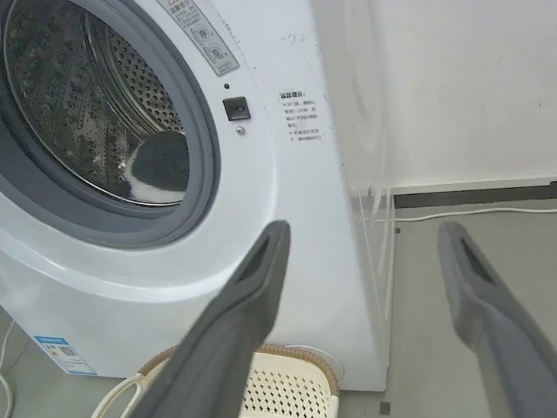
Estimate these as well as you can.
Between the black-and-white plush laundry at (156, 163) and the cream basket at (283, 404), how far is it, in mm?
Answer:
419 mm
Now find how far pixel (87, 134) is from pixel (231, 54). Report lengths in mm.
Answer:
397 mm
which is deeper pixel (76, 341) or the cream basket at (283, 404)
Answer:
pixel (76, 341)
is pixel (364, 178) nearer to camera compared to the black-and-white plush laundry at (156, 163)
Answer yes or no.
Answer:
yes
